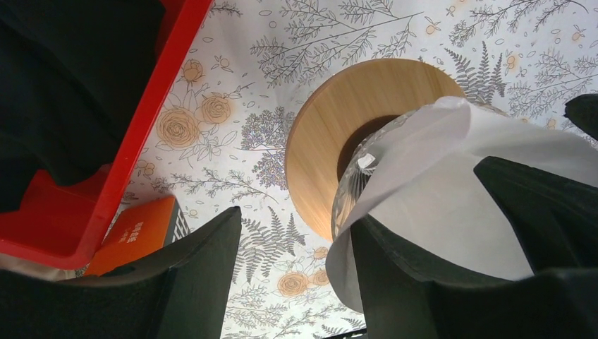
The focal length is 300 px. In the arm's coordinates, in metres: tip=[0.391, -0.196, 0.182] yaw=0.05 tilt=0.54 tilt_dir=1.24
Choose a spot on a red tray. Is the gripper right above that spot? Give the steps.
Red tray: at (53, 232)
Spot straight below the gripper: (285, 187)
Offset right in the picture ≈ -0.179 m
Offset up in the picture ≈ -0.065 m
Picture right, in the arm's axes = (cos(yaw), sin(yaw)) = (cos(0.05), sin(0.05)) = (0.999, 0.050)
Picture up, in the arm's axes = (-sin(yaw), cos(yaw)) = (-0.050, 0.999)
Move = offset right · picture right + offset up · picture up = -0.179 · (0.999, 0.050) + (-0.065) · (-0.050, 0.999) = (-0.176, -0.074) m
Target = tip + move = (0.391, -0.196) + (-0.176, -0.074) = (0.215, -0.270) m
Length of the move = √((-0.176)² + (-0.074)²) = 0.191 m
Lined up (within 0.02 m)? 0.191 ≥ 0.02, so no
